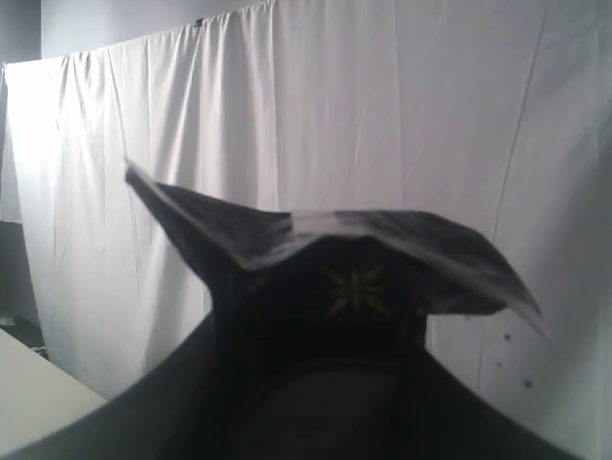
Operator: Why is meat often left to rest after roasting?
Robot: Resting helps the meat hold on to its juices when it is cut.
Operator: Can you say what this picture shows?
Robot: A dark object with a yellowish marking and a crumpled, flared dark sheet at its top stands close to the camera, in front of a hanging white cloth.
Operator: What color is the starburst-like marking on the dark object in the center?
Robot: Yellow
Operator: How far off is pixel (372, 25) from whoever took this picture in cm?
Robot: 65.1 centimeters
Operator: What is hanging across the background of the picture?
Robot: A white curtain
Operator: distance camera the white curtain located at (403, 112)
Use cm.
Robot: 63.9 centimeters
